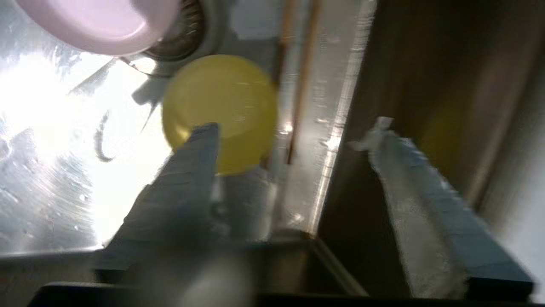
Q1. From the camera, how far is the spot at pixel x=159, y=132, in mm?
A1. 309

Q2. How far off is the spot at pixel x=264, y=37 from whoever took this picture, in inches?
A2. 12.1

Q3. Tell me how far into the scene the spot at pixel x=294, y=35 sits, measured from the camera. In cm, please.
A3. 31.7

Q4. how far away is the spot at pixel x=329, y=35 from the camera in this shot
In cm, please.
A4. 32.8

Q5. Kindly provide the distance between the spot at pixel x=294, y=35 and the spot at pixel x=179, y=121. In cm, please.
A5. 17.0

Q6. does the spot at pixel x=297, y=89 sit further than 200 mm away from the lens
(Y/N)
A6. Y

